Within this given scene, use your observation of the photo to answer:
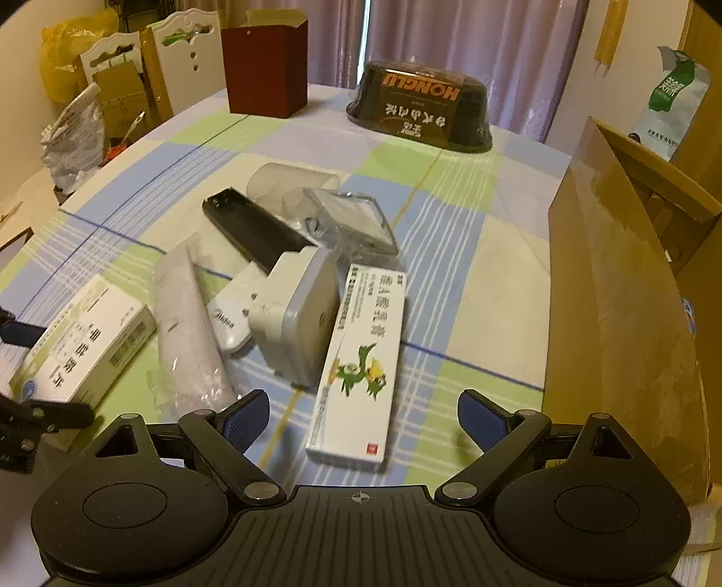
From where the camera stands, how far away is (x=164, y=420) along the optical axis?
0.170 m

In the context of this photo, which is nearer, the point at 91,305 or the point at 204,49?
the point at 91,305

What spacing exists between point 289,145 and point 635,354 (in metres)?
0.393

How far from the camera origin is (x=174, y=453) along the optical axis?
0.076m

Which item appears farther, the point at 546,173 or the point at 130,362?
the point at 546,173

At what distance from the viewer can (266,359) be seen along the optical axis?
7.03 inches

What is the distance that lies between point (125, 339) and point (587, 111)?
1.086 m

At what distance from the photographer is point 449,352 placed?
0.707 ft

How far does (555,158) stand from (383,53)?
1.064 meters

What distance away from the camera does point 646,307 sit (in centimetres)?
10.5

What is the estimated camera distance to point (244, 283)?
22.1 cm

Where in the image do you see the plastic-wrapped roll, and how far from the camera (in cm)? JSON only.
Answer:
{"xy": [189, 334], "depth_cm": 17.7}

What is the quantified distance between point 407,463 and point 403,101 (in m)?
0.401

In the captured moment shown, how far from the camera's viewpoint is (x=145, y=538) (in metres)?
0.036

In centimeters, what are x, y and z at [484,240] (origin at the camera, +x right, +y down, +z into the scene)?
(11.2, -6.5, 28.5)

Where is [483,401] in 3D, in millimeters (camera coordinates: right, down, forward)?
(46, 33, 117)

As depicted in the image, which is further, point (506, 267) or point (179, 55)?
point (179, 55)

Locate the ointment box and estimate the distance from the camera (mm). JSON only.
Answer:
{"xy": [365, 356], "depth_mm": 181}

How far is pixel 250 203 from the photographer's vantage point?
0.861 ft

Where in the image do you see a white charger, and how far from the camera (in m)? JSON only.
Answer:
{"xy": [297, 311], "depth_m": 0.153}
